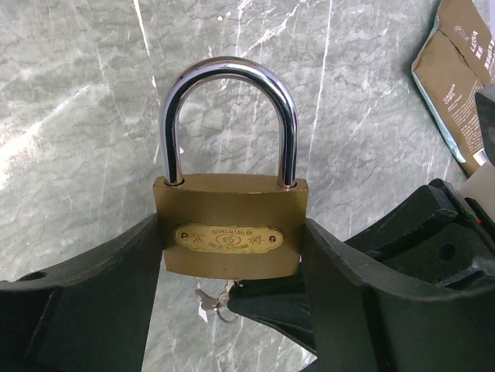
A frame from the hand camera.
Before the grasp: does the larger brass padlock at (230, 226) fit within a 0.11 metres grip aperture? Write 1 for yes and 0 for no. 1
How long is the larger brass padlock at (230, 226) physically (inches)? 3.8 inches.
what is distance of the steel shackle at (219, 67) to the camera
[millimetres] It's roughly 117 millimetres from the lens.
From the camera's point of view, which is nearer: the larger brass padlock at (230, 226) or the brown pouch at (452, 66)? The larger brass padlock is closer.
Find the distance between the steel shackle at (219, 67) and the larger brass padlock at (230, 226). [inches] My estimate is 2.6 inches.
